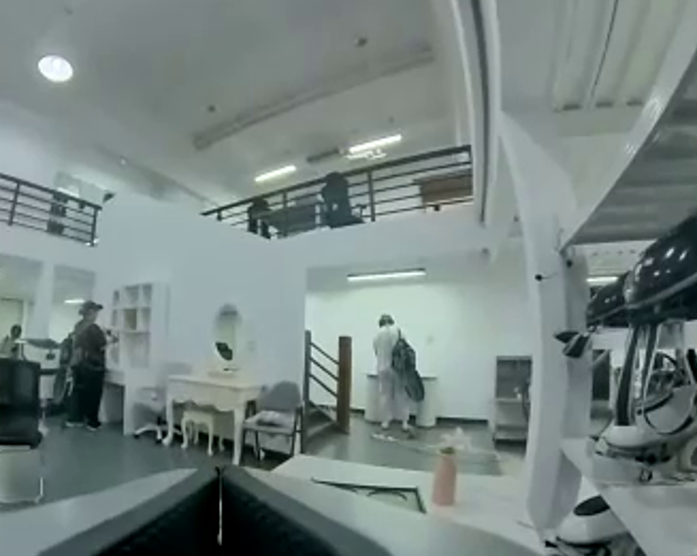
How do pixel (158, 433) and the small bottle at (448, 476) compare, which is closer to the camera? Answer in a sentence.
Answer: Looking at pixel (158, 433) and the small bottle at (448, 476), the camera sits closer to the small bottle at (448, 476).
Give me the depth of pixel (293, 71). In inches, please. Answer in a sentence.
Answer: The estimated depth of pixel (293, 71) from the camera is 207.6 in.
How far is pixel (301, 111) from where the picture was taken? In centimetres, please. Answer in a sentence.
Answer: The depth of pixel (301, 111) is 634.3 cm.
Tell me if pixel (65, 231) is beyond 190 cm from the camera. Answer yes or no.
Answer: yes
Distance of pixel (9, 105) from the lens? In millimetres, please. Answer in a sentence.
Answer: The distance from the camera to pixel (9, 105) is 3466 mm.
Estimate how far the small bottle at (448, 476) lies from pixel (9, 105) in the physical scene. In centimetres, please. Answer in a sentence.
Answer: The Euclidean distance from pixel (9, 105) to the small bottle at (448, 476) measures 773.7 cm.
